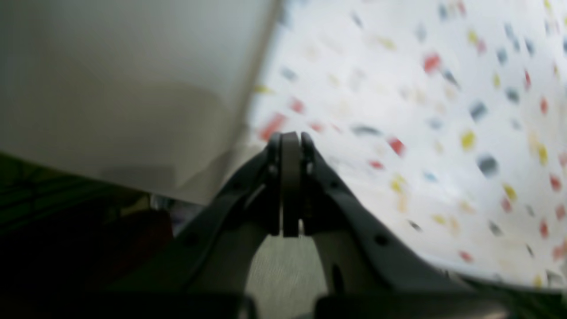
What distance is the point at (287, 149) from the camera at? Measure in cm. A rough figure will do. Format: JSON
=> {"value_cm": 10}
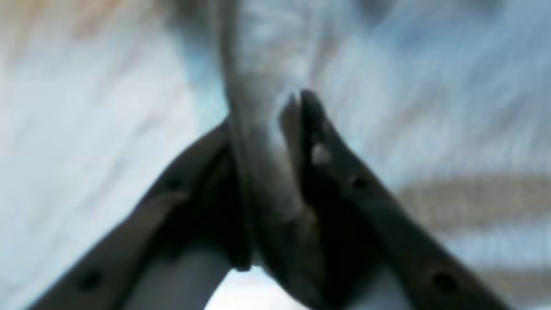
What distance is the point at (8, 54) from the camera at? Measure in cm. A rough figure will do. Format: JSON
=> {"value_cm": 19}
